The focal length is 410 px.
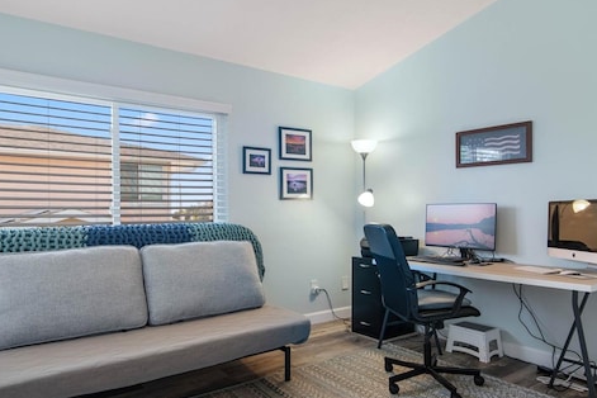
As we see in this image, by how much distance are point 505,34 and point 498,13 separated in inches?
6.8

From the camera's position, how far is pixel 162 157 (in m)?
3.16

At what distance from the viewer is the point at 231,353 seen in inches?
88.9

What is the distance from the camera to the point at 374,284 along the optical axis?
346 centimetres

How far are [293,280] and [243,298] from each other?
1021 millimetres

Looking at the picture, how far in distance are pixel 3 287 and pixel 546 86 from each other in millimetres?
3535

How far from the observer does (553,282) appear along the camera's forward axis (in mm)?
2254

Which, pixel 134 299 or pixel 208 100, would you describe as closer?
pixel 134 299

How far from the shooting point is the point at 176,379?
255 centimetres

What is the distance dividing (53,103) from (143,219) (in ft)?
3.20

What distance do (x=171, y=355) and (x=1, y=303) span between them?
2.97 ft

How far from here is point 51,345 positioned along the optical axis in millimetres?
2039

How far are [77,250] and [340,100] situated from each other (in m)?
2.79

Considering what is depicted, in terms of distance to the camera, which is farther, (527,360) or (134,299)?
(527,360)

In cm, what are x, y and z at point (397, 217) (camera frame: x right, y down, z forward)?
(92, 18, 386)

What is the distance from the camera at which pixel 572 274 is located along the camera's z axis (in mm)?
2432

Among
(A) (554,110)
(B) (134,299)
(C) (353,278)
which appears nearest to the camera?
(B) (134,299)

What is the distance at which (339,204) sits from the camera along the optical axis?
4.13m

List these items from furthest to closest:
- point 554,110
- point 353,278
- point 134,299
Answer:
point 353,278, point 554,110, point 134,299

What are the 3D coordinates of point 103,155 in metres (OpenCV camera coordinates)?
(-1.39, -0.31, 2.89)

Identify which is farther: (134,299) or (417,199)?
(417,199)

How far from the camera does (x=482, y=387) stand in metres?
2.47

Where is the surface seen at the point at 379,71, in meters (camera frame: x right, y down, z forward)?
(0.76, -1.19, 3.96)
